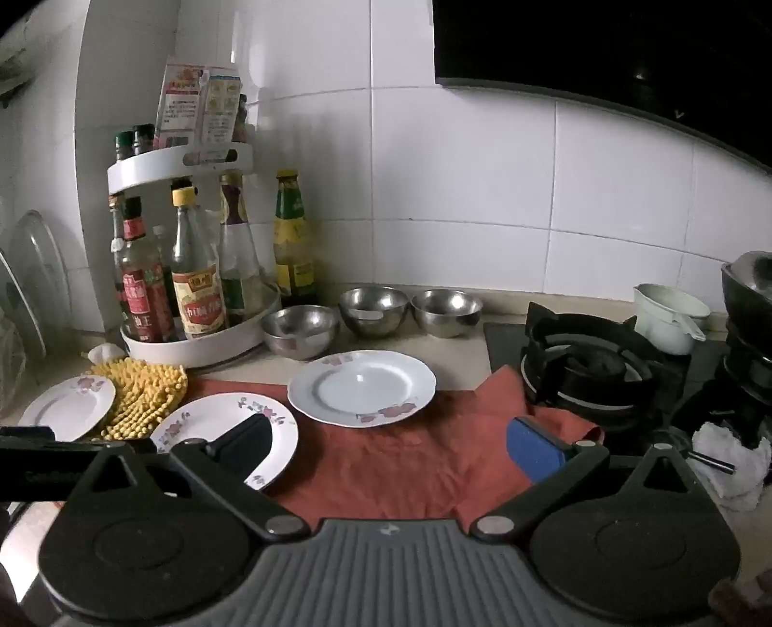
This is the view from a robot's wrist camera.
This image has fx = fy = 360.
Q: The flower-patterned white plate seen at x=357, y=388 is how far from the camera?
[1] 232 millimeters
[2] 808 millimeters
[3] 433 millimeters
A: [3] 433 millimeters
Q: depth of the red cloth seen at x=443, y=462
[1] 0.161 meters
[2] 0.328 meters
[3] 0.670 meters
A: [2] 0.328 meters
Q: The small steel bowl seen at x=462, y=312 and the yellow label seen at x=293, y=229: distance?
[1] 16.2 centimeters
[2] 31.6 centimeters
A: [2] 31.6 centimeters
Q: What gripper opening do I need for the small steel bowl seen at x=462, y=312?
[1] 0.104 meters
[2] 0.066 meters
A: [1] 0.104 meters
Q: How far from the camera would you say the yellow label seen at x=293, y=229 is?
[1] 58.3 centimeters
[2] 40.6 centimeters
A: [1] 58.3 centimeters
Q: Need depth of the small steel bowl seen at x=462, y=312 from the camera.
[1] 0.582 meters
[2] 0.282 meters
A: [1] 0.582 meters
